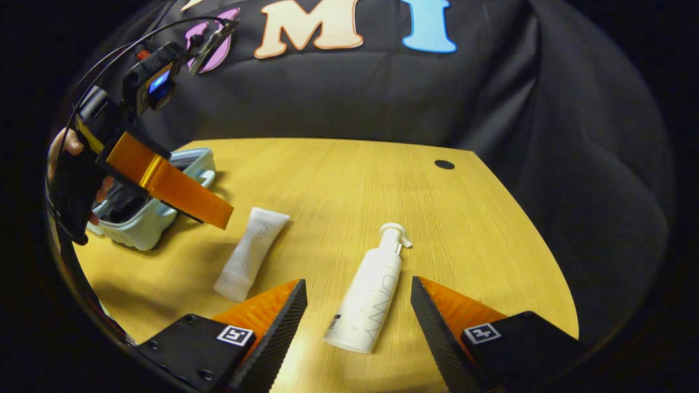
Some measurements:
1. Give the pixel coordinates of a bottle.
(366, 303)
